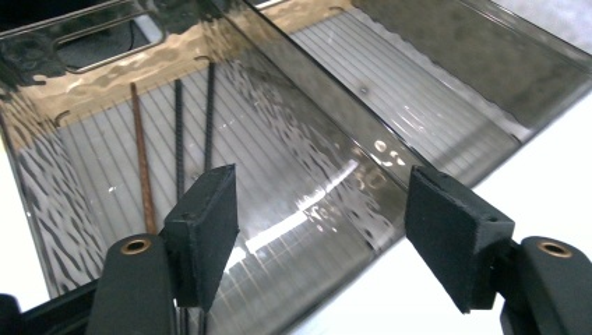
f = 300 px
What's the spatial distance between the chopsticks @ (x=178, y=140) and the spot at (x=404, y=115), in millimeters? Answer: 201 mm.
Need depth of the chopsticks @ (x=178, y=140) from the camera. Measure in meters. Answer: 0.252 m.
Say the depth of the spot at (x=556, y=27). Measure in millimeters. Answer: 337 mm.
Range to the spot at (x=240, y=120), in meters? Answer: 0.266 m.
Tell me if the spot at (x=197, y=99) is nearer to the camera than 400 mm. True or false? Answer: True.
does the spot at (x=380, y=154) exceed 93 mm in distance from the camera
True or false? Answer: True.
